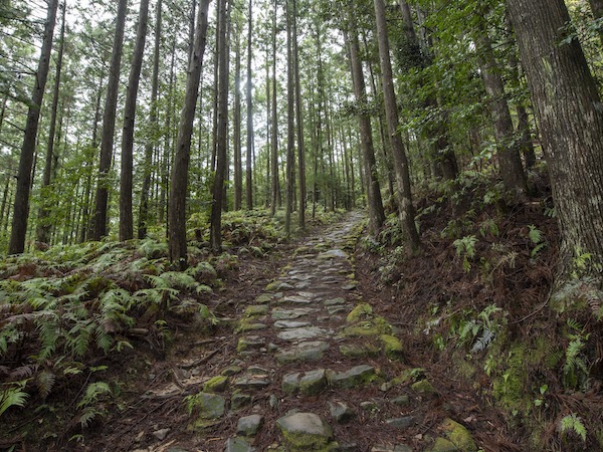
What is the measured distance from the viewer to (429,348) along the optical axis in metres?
4.32

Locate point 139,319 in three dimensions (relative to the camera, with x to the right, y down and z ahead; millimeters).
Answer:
(-2379, 1375, 4631)

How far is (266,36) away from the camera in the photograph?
58.6 feet

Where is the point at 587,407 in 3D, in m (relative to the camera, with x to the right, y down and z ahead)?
(2.22, 1.41, 2.47)

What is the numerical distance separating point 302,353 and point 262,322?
133cm

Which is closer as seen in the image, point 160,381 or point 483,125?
point 160,381

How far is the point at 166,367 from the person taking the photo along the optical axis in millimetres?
4149

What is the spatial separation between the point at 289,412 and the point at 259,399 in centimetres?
43

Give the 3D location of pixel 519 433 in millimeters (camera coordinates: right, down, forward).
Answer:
(1898, 1812, 2777)

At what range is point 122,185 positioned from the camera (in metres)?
9.19

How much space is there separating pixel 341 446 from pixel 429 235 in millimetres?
4806

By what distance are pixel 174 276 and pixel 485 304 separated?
192 inches

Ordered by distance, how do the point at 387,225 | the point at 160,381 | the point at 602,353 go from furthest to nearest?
the point at 387,225, the point at 160,381, the point at 602,353

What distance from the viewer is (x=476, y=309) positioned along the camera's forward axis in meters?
3.97

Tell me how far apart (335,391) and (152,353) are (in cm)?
252

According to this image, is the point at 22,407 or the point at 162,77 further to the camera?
the point at 162,77

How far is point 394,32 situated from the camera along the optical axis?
9.28m

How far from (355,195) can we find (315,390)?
3330cm

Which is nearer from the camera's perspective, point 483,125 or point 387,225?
point 483,125

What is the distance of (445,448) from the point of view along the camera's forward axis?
269 centimetres

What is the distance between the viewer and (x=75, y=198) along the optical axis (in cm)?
1156

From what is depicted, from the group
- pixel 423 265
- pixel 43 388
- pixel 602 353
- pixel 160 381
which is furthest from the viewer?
pixel 423 265

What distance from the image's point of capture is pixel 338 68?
73.8ft
